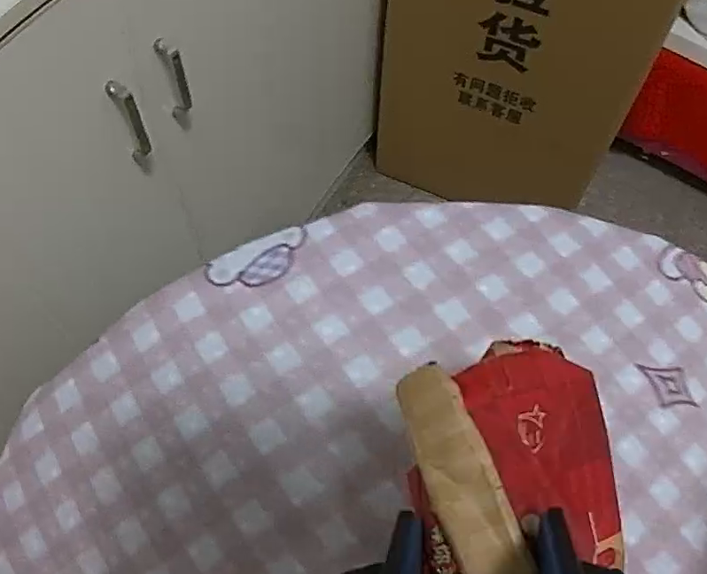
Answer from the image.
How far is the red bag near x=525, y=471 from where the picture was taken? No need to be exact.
Approx. 12cm.
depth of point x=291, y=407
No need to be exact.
Approx. 22cm.
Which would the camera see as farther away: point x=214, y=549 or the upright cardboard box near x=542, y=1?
The upright cardboard box near x=542, y=1.
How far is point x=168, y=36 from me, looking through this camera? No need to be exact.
Approx. 50cm.
